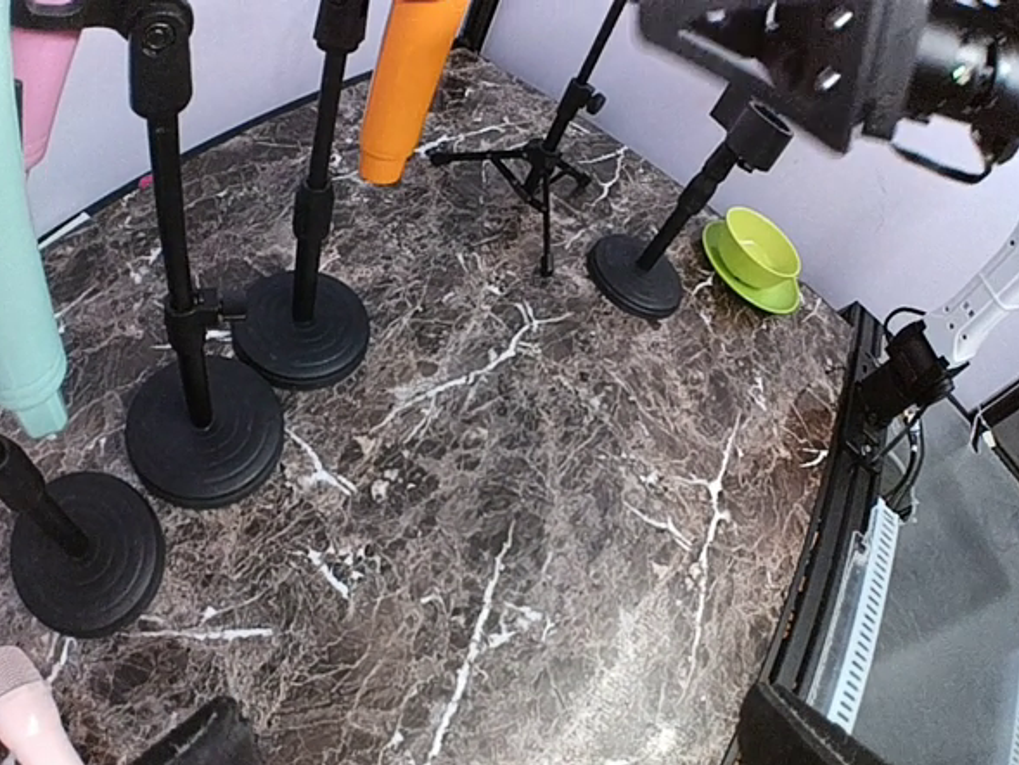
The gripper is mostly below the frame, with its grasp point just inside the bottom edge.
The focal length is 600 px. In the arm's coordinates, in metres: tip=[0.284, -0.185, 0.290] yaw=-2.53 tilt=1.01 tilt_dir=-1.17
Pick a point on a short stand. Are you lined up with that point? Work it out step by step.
Short stand: at (303, 336)
Spot straight below the gripper: (355, 740)
Offset right in the image ≈ -0.065 m
Offset up in the image ≈ 0.274 m
Image right, in the arm's axes = (cos(yaw), sin(yaw)) = (cos(-2.53), sin(-2.53)) = (-0.819, -0.574)
Image up, in the arm's axes = (-sin(yaw), cos(yaw)) = (0.574, -0.819)
Move = offset right × image right + offset up × image up = -0.065 × (-0.819, -0.574) + 0.274 × (0.574, -0.819) = (0.211, -0.187) m
Goal = tip + move = (0.284, -0.185) + (0.211, -0.187) = (0.495, -0.372) m
Length of the move = √(0.211² + (-0.187)²) = 0.282 m
Lined up (within 0.02 m)? 0.282 ≥ 0.02, so no
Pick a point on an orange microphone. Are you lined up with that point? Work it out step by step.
Orange microphone: at (422, 26)
Spot straight below the gripper: (355, 740)
Offset right in the image ≈ -0.030 m, after correcting for the viewing angle (in raw pixels, the point is right of the landing spot)
Offset up in the image ≈ 0.259 m
Image right, in the arm's axes = (cos(yaw), sin(yaw)) = (cos(-2.53), sin(-2.53)) = (-0.819, -0.574)
Image up, in the arm's axes = (-sin(yaw), cos(yaw)) = (0.574, -0.819)
Move = offset right × image right + offset up × image up = -0.030 × (-0.819, -0.574) + 0.259 × (0.574, -0.819) = (0.173, -0.195) m
Goal = tip + move = (0.284, -0.185) + (0.173, -0.195) = (0.457, -0.380) m
Length of the move = √(0.173² + (-0.195)²) = 0.261 m
Lined up (within 0.02 m)? 0.261 ≥ 0.02, so no
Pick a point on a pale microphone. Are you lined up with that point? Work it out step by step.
Pale microphone: at (11, 691)
Spot straight below the gripper: (355, 740)
Offset right in the image ≈ -0.201 m
Offset up in the image ≈ -0.007 m, after correcting for the viewing angle (in raw pixels, the point is above the landing spot)
Image right, in the arm's axes = (cos(yaw), sin(yaw)) = (cos(-2.53), sin(-2.53)) = (-0.819, -0.574)
Image up, in the arm's axes = (-sin(yaw), cos(yaw)) = (0.574, -0.819)
Move = offset right × image right + offset up × image up = -0.201 × (-0.819, -0.574) + (-0.007) × (0.574, -0.819) = (0.161, 0.121) m
Goal = tip + move = (0.284, -0.185) + (0.161, 0.121) = (0.445, -0.064) m
Length of the move = √(0.161² + 0.121²) = 0.201 m
Lined up (within 0.02 m)? 0.201 ≥ 0.02, so no
